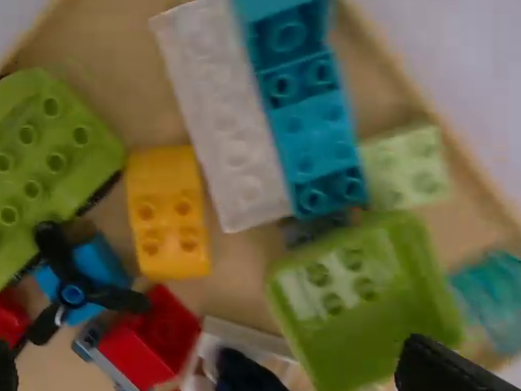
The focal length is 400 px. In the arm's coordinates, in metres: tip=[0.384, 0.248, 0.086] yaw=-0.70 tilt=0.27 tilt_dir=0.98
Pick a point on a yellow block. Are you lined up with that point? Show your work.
Yellow block: pixel (167, 212)
Where the gripper would land: (213, 253)
Gap right in the picture ≈ -0.020 m
Gap up in the picture ≈ 0.019 m
Picture right, in the arm's axes = (cos(yaw), sin(yaw)) = (cos(-0.70), sin(-0.70)) = (0.765, -0.644)
Picture up, in the arm's axes = (-sin(yaw), cos(yaw)) = (0.644, 0.765)
Move = gap right * picture right + gap up * picture up = -0.020 * (0.765, -0.644) + 0.019 * (0.644, 0.765) = (-0.003, 0.027) m
Target = tip + move = (0.384, 0.248) + (-0.003, 0.027) = (0.381, 0.275) m
Length of the move = sqrt((-0.003)^2 + 0.027^2) = 0.027 m
Lined up (within 0.02 m)? 0.027 >= 0.02, so no
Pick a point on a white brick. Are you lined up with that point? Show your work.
White brick: pixel (223, 109)
Where the gripper would land: (213, 253)
Gap right in the picture ≈ 0.004 m
Gap up in the picture ≈ 0.064 m
Picture right, in the arm's axes = (cos(yaw), sin(yaw)) = (cos(-0.70), sin(-0.70)) = (0.765, -0.644)
Picture up, in the arm's axes = (-sin(yaw), cos(yaw)) = (0.644, 0.765)
Move = gap right * picture right + gap up * picture up = 0.004 * (0.765, -0.644) + 0.064 * (0.644, 0.765) = (0.044, 0.046) m
Target = tip + move = (0.384, 0.248) + (0.044, 0.046) = (0.428, 0.294) m
Length of the move = sqrt(0.044^2 + 0.046^2) = 0.064 m
Lined up (within 0.02 m)? 0.064 >= 0.02, so no
